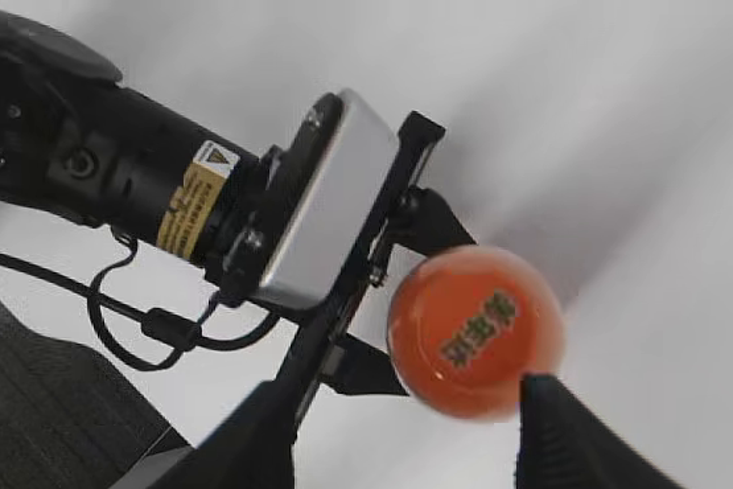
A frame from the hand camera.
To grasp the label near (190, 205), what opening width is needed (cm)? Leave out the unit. 1.5
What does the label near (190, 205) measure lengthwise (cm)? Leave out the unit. 4.9
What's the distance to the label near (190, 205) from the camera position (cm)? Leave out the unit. 26.3
